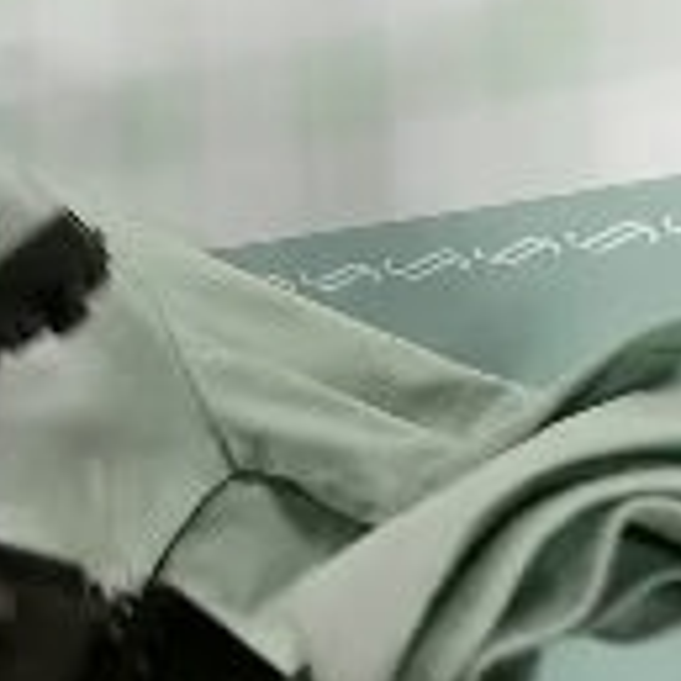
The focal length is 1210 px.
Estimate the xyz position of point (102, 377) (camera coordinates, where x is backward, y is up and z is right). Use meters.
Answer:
(-0.465, -0.014, -0.091)

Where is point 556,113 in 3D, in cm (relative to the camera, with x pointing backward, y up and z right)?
(-45.9, 8.4, 8.1)

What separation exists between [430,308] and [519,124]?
77 millimetres

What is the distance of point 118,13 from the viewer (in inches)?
20.70

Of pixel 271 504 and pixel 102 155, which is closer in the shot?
pixel 271 504

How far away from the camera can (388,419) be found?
440 millimetres

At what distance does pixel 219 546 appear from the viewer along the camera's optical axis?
1.465 ft

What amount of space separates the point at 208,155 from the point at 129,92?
0.05 metres

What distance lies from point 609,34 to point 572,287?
0.10 metres

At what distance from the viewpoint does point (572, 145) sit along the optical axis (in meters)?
0.46

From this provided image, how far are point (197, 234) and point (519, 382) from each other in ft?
0.48

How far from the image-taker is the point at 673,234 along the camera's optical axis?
0.44 meters

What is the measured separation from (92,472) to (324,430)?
94 mm

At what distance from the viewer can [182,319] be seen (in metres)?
0.47

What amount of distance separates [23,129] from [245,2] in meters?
0.11

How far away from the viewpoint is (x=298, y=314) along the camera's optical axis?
461mm

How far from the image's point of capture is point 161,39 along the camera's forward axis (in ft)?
1.70

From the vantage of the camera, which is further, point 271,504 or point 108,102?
point 108,102

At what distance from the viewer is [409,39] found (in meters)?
0.48

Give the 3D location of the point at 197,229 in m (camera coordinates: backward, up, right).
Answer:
(-0.497, 0.045, -0.058)
